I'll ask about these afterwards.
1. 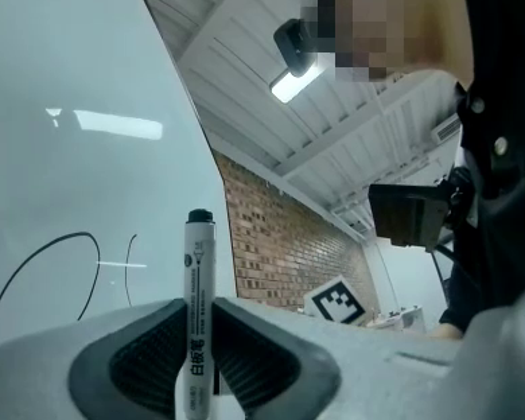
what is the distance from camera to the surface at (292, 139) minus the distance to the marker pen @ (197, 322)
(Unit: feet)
about 7.8 ft
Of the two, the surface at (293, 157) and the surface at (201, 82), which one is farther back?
the surface at (293, 157)
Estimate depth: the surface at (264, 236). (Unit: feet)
about 5.8 ft
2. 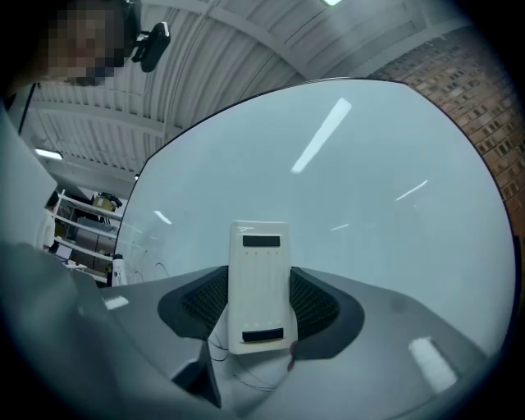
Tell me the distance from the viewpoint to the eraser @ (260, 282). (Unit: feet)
about 0.3 ft
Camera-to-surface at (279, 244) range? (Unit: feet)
about 0.3 ft
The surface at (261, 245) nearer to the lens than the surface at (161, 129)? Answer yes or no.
yes
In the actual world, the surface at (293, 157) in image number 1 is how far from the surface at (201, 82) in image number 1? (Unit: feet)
about 5.1 ft
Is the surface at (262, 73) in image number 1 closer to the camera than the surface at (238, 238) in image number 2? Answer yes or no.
no
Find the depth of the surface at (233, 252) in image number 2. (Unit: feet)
about 0.3 ft
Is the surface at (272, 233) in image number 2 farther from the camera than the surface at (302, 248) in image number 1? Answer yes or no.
no
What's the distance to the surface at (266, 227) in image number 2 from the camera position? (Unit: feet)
about 0.3 ft
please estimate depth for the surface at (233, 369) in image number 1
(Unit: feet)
about 0.3 ft
